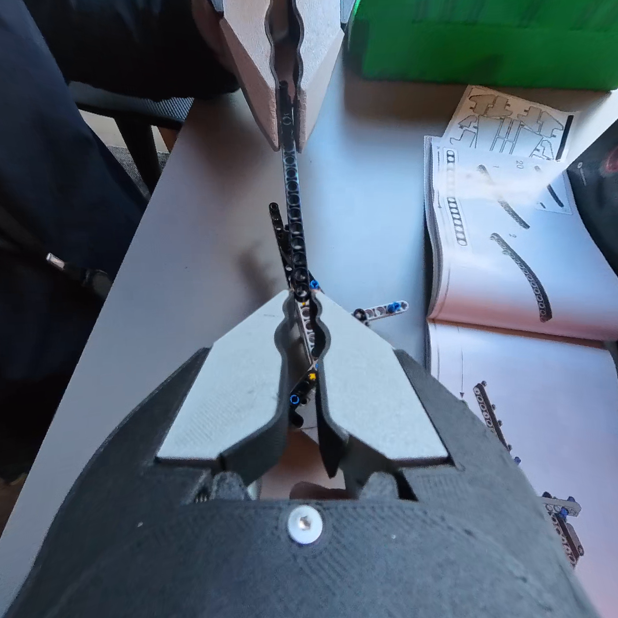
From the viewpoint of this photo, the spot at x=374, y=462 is 64 mm away.
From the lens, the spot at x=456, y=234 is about 228 mm away.
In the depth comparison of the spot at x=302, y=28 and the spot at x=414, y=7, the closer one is the spot at x=302, y=28.
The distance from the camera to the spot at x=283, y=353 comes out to 105 mm.
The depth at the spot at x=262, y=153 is 283 mm.
